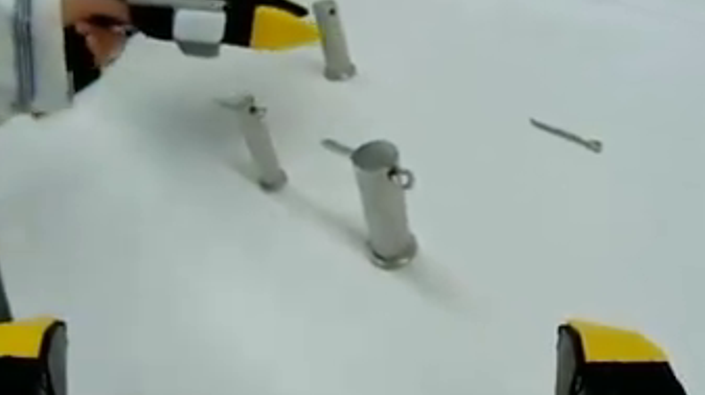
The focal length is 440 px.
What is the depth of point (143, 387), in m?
0.181
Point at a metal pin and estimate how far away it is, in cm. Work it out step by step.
Position in the image: (339, 67)
Edge pixels: (319, 0), (342, 79)
Size in pixels = sqrt((342 - 319)^2 + (79 - 0)^2) = 82 px
Real size ≈ 6.7 cm
Depth = focal length * real size / size in pixels = 440 * 6.7 / 82 = 36.0 cm
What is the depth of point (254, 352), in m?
0.188
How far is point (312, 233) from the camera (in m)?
0.239
